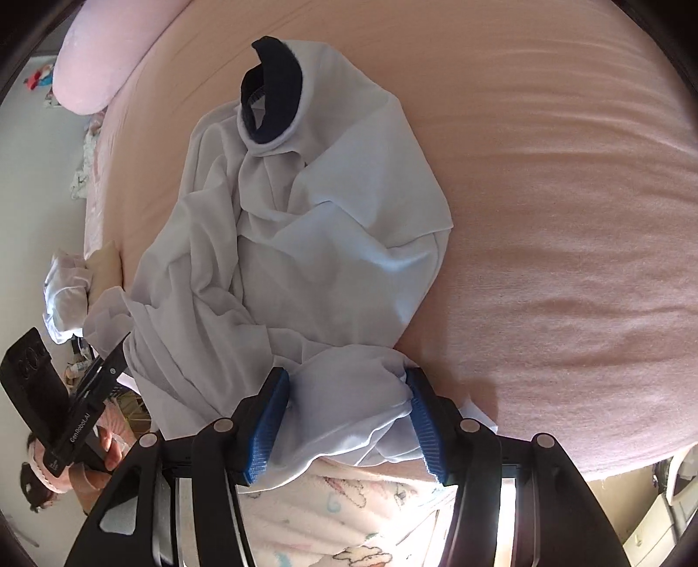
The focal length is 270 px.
In the comparison between point (424,344) and point (520,226), the closer to the camera is point (520,226).
Measured from the camera, point (338,394) is 99 mm away.
Of point (412,169) and point (532,439), the lower depth value goes to point (532,439).
The distance of point (520,117) from point (298,333) is about 140 mm.
